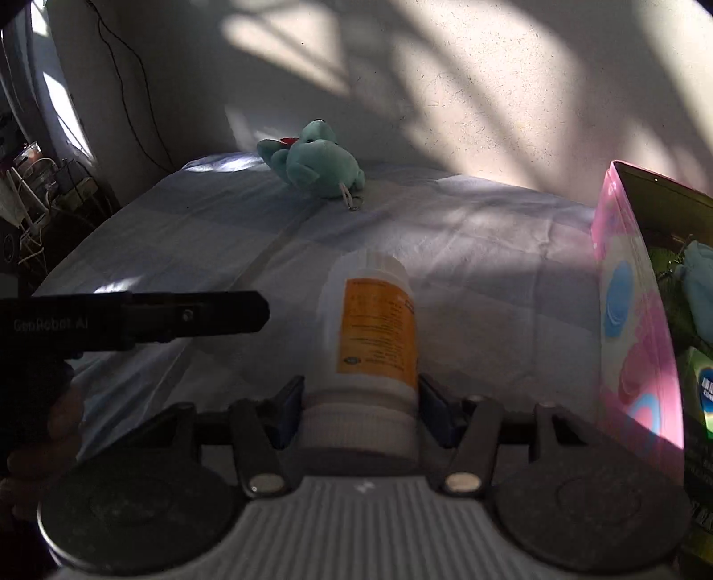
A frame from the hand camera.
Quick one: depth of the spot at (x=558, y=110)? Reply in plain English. The range from the camera to the spot at (x=558, y=110) is 23.6 centimetres.
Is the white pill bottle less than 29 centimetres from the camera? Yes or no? Yes.
